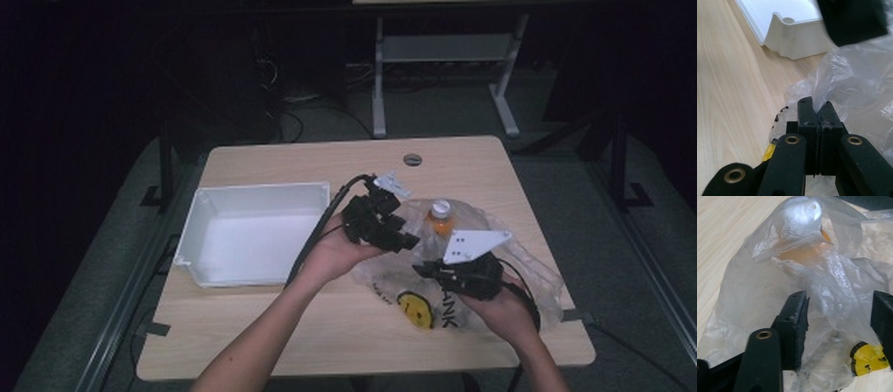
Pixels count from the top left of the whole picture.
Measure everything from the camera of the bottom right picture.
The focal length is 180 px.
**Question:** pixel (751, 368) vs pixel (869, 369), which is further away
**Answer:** pixel (869, 369)

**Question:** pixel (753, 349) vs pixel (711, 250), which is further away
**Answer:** pixel (711, 250)

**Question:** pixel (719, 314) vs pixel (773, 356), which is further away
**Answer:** pixel (719, 314)

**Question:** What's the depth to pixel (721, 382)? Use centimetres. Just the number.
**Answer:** 6.5

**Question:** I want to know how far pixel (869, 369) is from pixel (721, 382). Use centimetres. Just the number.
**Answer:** 20.2

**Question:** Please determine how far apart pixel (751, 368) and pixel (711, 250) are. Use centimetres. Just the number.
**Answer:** 32.3

